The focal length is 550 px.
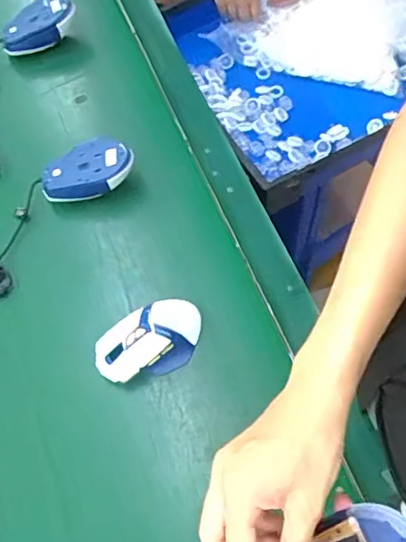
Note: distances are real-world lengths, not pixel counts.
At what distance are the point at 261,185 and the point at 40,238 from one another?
333 millimetres

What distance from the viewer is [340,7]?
997mm

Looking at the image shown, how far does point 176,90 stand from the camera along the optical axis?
0.827 m

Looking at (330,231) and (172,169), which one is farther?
(330,231)

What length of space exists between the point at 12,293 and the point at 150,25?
48.1cm

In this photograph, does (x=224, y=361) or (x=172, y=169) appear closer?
(x=224, y=361)

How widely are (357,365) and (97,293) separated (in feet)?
1.242

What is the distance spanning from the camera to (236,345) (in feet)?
2.028

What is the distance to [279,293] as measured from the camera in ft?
2.110

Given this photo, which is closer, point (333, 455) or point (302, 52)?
point (333, 455)

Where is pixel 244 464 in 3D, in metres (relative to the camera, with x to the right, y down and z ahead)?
(0.026, 0.122, 0.355)

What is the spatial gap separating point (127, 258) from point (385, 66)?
61.2cm

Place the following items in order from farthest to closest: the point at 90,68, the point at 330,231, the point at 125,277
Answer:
the point at 330,231
the point at 90,68
the point at 125,277

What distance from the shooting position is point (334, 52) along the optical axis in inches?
39.10

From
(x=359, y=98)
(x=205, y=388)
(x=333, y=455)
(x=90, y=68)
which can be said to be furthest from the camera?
(x=359, y=98)

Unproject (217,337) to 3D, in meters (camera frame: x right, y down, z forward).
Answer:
(0.016, 0.074, 0.622)

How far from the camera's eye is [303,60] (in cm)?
100.3

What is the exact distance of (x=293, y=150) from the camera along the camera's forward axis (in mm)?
928

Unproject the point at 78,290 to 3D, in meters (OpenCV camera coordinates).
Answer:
(-0.149, 0.024, 0.668)

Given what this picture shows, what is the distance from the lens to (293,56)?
3.303ft

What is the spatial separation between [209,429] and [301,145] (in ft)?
1.773

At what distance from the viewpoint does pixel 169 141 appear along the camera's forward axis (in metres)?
0.741

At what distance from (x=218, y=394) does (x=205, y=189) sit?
0.262m
